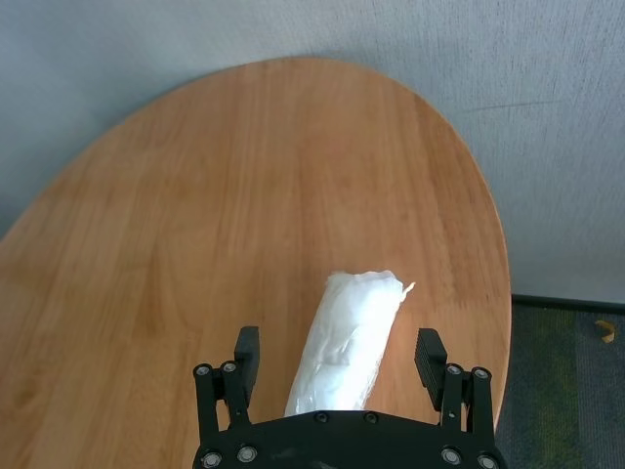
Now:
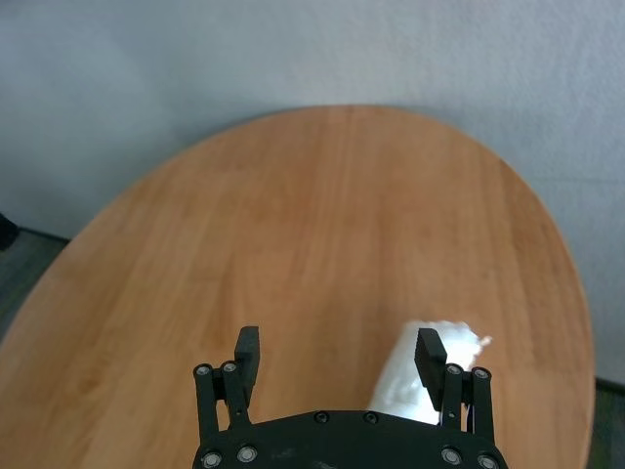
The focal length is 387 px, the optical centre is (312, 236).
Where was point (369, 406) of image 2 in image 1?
[300, 368]
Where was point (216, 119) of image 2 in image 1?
[133, 98]
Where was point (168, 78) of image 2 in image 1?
[70, 59]
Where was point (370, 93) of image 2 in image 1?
[281, 44]
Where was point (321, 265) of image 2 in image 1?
[245, 233]
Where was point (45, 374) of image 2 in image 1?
out of view
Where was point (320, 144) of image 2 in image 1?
[237, 106]
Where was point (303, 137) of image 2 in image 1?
[219, 102]
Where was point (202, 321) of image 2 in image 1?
[132, 311]
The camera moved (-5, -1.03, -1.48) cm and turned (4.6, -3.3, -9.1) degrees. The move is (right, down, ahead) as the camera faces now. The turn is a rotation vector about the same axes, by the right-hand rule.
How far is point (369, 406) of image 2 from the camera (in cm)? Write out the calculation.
Match in image 1: (300, 368)
Lens distortion: small
With the camera's turn undone = (300, 368) rotated by (-4.6, 3.3, 9.1) degrees = (298, 401)
Parallax in x = 298 - 369 = -71 px
Pixels from centre = 298 - 312 = -14 px
Depth = (focal length * move right - pixels from centre * move ahead) / parallax = (387 * (-5) - (-14) * (-1.48)) / (-71) = (-1935 - 20.72) / (-71) = -1955.72 / (-71) = 27.5 cm
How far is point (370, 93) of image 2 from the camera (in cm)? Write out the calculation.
Match in image 1: (281, 44)
Lens distortion: small
With the camera's turn undone = (281, 44) rotated by (-4.6, 3.3, 9.1) degrees = (331, 81)
Parallax in x = 331 - 370 = -39 px
Pixels from centre = 331 - 312 = 19 px
Depth = (focal length * move right - pixels from centre * move ahead) / parallax = (387 * (-5) - 19 * (-1.48)) / (-39) = (-1935 - (-28.12)) / (-39) = -1906.88 / (-39) = 48.9 cm
